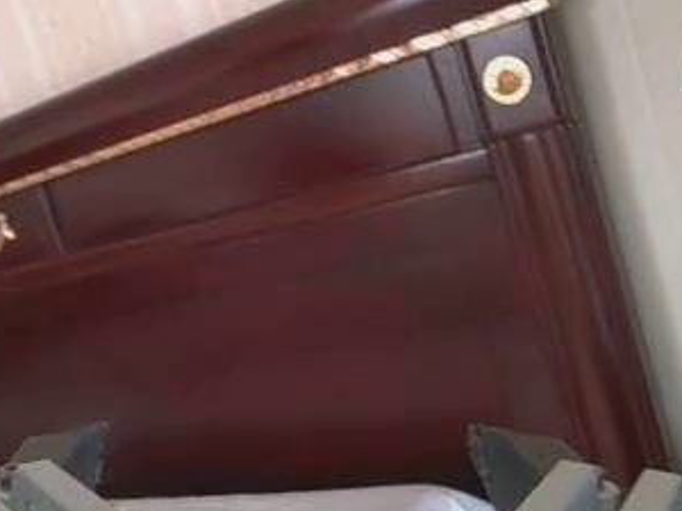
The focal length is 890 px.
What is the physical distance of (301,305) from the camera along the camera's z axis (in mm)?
999

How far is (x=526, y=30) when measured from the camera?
2.685ft

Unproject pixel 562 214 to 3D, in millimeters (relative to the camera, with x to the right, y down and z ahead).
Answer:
(206, -39, 863)

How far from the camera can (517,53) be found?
2.719 feet

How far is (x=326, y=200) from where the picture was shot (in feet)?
3.115

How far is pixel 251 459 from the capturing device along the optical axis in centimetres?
107.9

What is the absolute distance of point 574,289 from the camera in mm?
877

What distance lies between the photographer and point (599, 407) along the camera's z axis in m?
0.896

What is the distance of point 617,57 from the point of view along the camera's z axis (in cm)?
89.7

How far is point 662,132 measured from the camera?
898 millimetres

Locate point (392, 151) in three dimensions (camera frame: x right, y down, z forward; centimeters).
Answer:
(5.0, -10.5, 90.6)
